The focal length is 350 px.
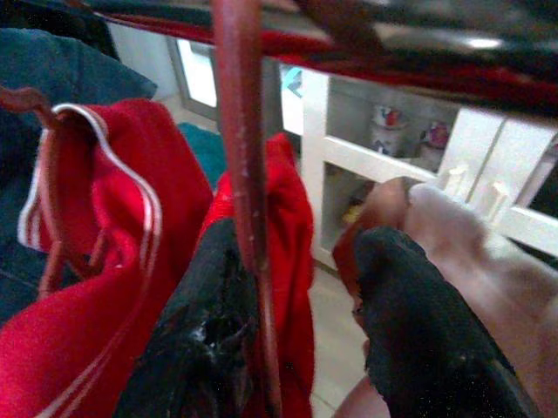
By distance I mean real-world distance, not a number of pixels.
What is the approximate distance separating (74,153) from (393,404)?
0.159 metres

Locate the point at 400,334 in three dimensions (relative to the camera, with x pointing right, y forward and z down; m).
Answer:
(0.025, 0.071, 0.027)

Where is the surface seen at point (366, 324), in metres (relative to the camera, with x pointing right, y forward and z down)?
(0.022, 0.087, 0.030)

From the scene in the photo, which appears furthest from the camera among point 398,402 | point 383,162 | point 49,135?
point 383,162

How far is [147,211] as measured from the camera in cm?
17.0

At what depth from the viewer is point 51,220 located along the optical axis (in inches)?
5.51

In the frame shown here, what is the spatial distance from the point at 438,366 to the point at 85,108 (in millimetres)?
166

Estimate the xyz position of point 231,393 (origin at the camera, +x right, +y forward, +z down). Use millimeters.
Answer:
(-8, 61, 33)

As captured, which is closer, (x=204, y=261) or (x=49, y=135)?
(x=204, y=261)

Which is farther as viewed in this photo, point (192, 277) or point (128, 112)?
point (128, 112)

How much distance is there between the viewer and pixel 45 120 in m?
0.143

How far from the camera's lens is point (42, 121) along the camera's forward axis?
0.470 ft

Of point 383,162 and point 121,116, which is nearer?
point 121,116

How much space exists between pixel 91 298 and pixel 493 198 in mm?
628

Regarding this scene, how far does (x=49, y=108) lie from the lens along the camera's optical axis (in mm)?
145

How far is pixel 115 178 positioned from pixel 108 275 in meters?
0.055

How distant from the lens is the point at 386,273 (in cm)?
8.2

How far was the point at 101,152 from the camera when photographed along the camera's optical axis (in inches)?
6.55

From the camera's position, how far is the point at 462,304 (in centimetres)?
6.8

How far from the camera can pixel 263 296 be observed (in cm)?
7.7

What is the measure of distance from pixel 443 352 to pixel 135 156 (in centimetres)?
16.4

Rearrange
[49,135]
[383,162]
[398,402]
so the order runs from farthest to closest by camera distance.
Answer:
[383,162]
[49,135]
[398,402]

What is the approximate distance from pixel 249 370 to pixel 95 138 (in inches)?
5.67
